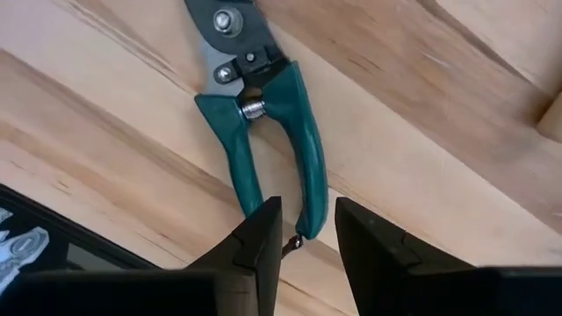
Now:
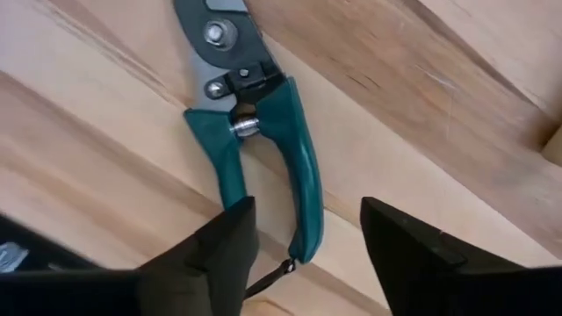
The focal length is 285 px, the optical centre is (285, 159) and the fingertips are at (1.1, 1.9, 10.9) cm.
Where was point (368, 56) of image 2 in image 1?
[367, 39]
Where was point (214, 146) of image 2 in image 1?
[224, 129]
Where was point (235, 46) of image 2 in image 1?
[242, 33]
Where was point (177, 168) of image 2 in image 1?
[190, 151]
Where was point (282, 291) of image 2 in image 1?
[291, 266]
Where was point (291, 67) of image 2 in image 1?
[295, 51]
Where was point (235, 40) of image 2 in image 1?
[242, 27]
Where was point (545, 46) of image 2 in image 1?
[539, 24]
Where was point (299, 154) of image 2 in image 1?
[305, 138]
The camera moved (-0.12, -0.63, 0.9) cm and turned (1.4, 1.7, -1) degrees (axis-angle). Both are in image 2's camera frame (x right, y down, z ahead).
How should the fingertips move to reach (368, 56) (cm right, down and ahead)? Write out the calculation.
Match in image 1: (367, 39)
Lens distortion: small
Without the rotation = (367, 39) rotated by (-1.4, -1.7, 1) degrees = (359, 49)
Parallax in x = 359 - 368 = -9 px, too small to triangulate
Estimated depth ≈ 12.1 cm
Right of the camera = (x - centre x) * depth / focal length = (368 - 285) * 12.1 / 285 = 3.5 cm
Down from the camera = (y - centre y) * depth / focal length = (56 - 159) * 12.1 / 285 = -4.4 cm
From the fingertips = (right, down, depth) - fingertips = (3.5, -4.4, 12.1) - (1.1, 1.9, 10.9) = (2.4, -6.3, 1.2) cm
Between the fingers? no
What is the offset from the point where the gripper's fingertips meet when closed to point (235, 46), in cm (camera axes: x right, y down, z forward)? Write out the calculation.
Match in image 1: (242, 33)
Lens distortion: small
Without the rotation = (242, 33) rotated by (-1.4, -1.7, 1) degrees = (236, 40)
Parallax in y = 40 - 46 = -6 px, too small to triangulate
Estimated depth ≈ 11.9 cm
Right of the camera = (x - centre x) * depth / focal length = (235 - 285) * 11.9 / 285 = -2.1 cm
Down from the camera = (y - centre y) * depth / focal length = (46 - 159) * 11.9 / 285 = -4.7 cm
From the fingertips = (right, down, depth) - fingertips = (-2.1, -4.7, 11.9) - (1.1, 1.9, 10.9) = (-3.2, -6.6, 1.0) cm
Between the fingers? no
